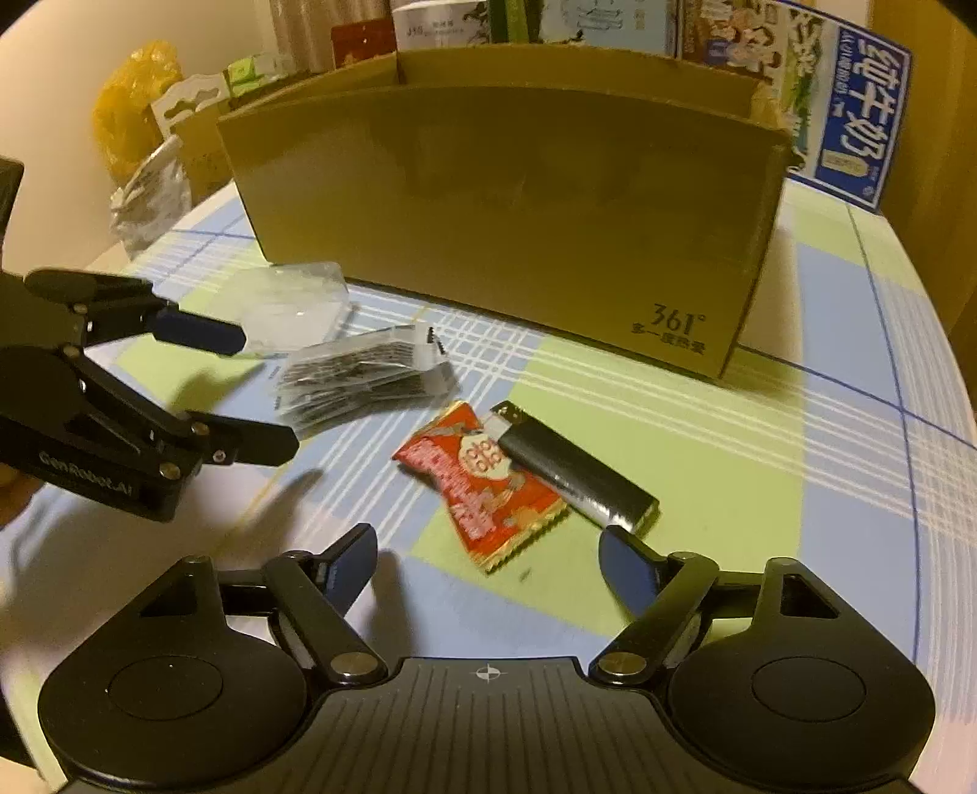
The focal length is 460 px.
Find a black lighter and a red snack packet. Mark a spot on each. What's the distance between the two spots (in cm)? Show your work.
Black lighter: pixel (568, 468), depth ≈ 17.7 cm
Red snack packet: pixel (483, 483), depth ≈ 17.1 cm
Gap across the image ≈ 3.4 cm
Depth gap = 17.7 − 17.1 = 0.6 cm
Distance = √(gap across the image² + depth gap²) = √(3.4² + 0.6²) = 3.5 cm
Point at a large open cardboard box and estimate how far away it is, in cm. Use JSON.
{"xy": [507, 202], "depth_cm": 19.0}
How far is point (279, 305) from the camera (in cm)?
27.8
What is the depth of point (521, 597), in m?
0.155
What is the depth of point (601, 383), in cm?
21.9
